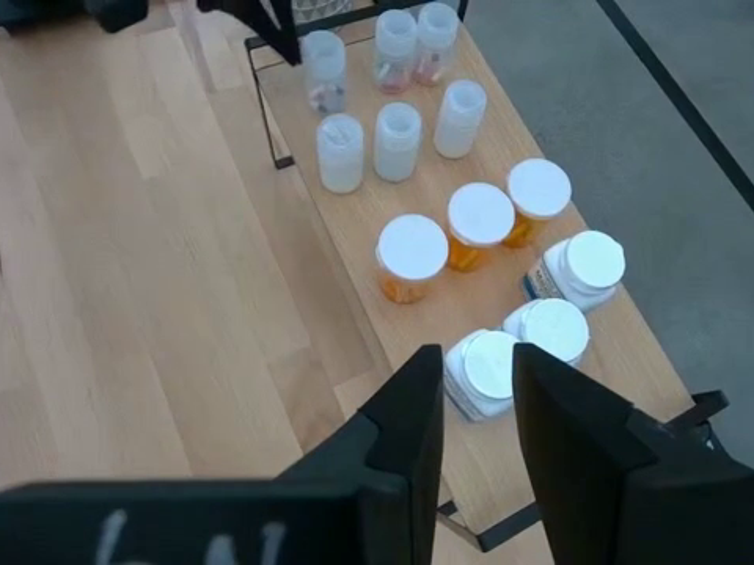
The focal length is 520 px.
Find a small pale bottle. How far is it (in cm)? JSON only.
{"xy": [464, 101], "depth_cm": 38.7}
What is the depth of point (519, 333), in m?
0.31
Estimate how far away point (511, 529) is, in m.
0.34
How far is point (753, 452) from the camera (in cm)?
134.4
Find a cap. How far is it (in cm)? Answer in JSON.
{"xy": [538, 179], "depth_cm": 35.8}
